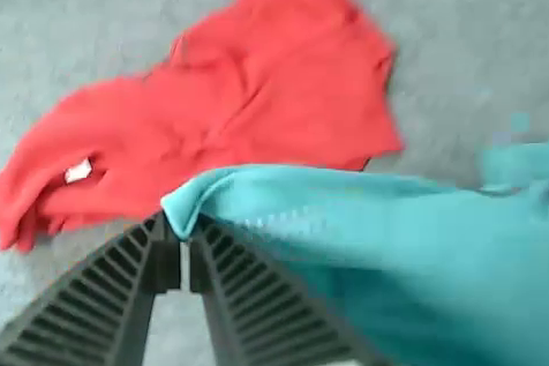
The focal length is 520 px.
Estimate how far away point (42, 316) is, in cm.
9.1
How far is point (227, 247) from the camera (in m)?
0.118
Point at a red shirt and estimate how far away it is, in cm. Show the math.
Position in the image: (227, 120)
Opposite edges: (15, 148), (394, 55)
Apparent span = √((394 − 15)² + (148 − 55)²) = 390 px
Physical span ≈ 28.0 cm
Distance = focal length × physical span ÷ apparent span = 520 × 28.0 ÷ 390 = 37.3 cm
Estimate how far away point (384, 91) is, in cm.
35.7
